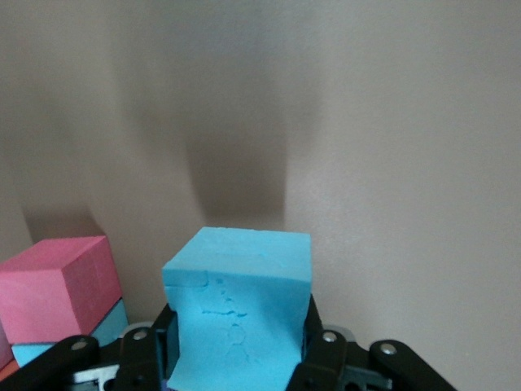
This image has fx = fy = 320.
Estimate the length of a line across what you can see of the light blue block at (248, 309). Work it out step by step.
Physical size: about 5.8 cm
Edge pixels: (172, 309), (307, 309)
Size in the image = 307 - 172 = 135 px
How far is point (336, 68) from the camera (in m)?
0.222
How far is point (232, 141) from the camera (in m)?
0.241
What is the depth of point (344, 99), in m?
0.228
